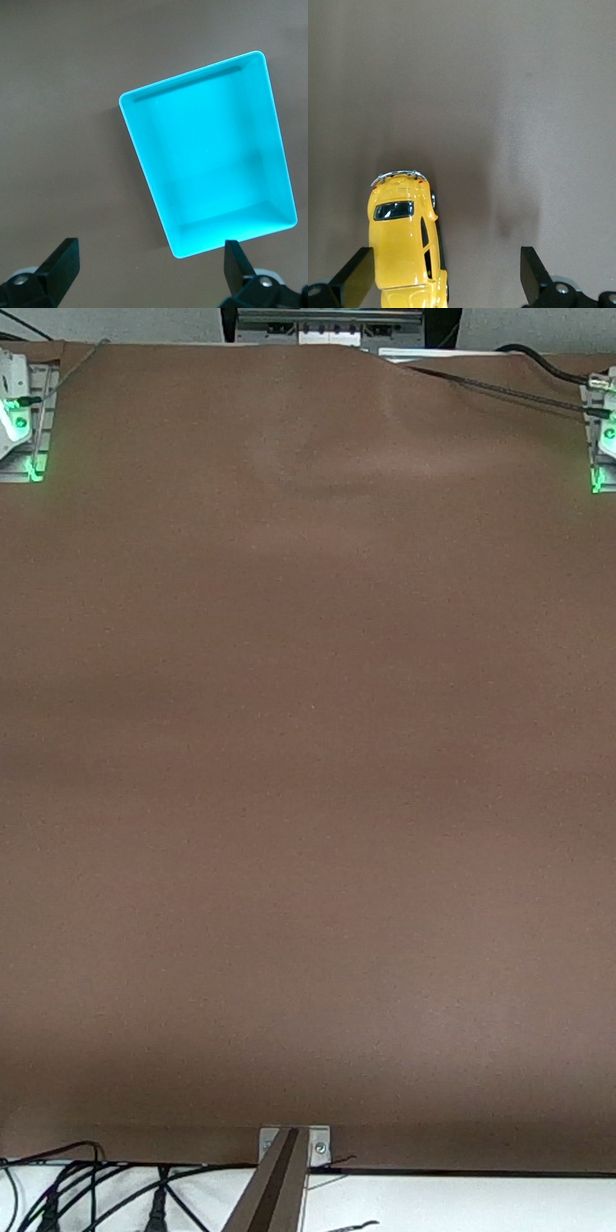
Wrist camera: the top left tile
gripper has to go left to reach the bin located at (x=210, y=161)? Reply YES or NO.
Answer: NO
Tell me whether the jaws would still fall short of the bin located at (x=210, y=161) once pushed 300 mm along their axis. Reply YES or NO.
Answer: YES
